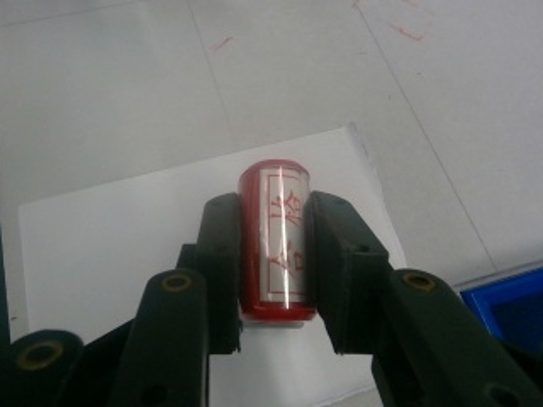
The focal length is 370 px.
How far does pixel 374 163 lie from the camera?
0.579 feet

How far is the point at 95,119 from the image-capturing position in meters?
0.167

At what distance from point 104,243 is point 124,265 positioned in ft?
0.043

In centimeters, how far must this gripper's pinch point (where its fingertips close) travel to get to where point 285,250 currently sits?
2.4

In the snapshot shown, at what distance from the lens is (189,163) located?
0.537 ft

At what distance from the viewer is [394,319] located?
0.218 ft

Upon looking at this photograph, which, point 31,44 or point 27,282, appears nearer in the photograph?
point 27,282

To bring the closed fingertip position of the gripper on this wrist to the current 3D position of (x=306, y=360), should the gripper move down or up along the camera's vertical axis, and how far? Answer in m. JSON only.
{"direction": "down", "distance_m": 0.051}

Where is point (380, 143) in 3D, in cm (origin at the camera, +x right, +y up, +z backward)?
(5.2, 2.9, -18.1)

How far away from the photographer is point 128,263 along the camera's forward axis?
0.475 ft

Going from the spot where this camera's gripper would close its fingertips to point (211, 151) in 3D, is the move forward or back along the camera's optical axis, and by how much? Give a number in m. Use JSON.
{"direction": "forward", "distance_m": 0.056}

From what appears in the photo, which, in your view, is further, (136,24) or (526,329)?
(136,24)

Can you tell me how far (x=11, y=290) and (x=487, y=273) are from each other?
19.6cm

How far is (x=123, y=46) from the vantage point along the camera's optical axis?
18.3 centimetres

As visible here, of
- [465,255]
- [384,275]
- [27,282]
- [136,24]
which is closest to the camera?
[384,275]

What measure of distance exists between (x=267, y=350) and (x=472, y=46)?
19.4 centimetres

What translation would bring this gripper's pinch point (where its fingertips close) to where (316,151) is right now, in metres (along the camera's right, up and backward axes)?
(0.021, 0.032, -0.061)

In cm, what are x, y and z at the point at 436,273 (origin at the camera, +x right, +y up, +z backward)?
(7.0, -3.0, -16.1)

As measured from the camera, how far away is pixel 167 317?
0.194 feet

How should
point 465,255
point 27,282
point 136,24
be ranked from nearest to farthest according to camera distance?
point 27,282 < point 465,255 < point 136,24

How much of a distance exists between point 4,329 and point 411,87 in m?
0.220

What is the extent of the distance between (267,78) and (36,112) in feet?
0.369

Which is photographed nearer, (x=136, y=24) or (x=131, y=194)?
(x=131, y=194)

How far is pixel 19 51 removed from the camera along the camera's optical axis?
174mm

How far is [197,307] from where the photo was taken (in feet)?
0.204

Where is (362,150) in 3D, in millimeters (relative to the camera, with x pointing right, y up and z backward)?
(42, 25, -177)

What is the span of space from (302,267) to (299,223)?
11mm
